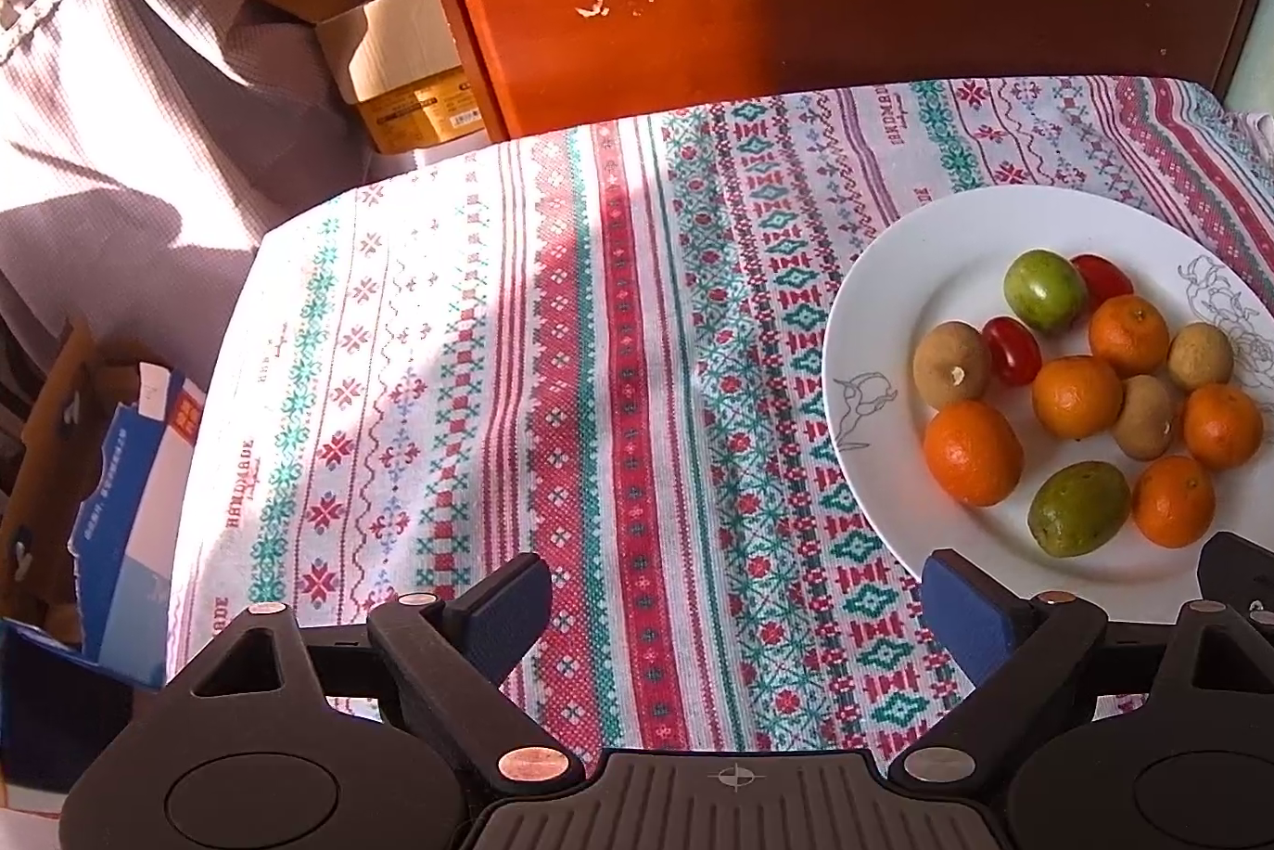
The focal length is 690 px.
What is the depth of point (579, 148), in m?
0.310
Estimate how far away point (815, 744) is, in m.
0.183
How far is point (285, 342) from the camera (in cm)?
27.6
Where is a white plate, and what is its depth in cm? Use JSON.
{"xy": [935, 267], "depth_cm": 26.2}
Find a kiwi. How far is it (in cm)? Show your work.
Pixel: (950, 364)
Endpoints: (912, 374), (988, 353)
Apparent size = sqrt((988 - 912)**2 + (374 - 353)**2) = 79 px
True size ~ 2.7 cm
Depth = focal length * true size / apparent size = 690 * 2.7 / 79 = 23.6 cm
